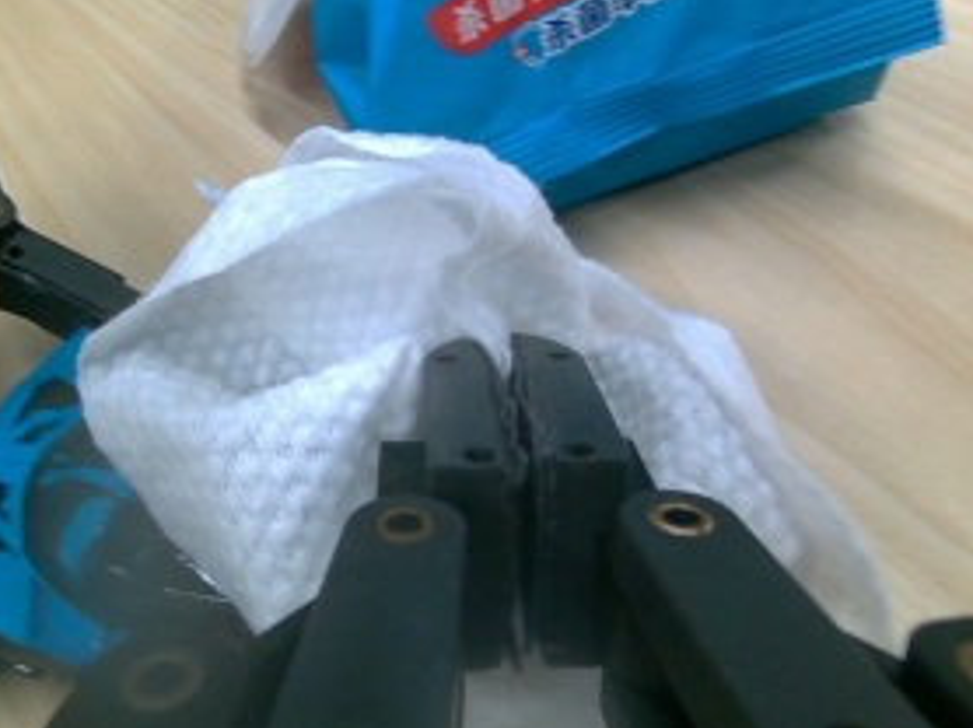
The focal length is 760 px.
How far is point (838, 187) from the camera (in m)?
0.166
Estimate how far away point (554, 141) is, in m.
0.151
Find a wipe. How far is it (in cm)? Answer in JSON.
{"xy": [386, 250], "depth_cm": 9.5}
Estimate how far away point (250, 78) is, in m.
0.244
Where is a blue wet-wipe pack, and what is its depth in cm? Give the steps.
Location: (607, 54)
Edges: (323, 71), (883, 71)
Span in pixels = 883 - 323 = 560 px
Real span: about 11.8 cm
Depth = focal length * real span / span in pixels = 760 * 11.8 / 560 = 16.0 cm
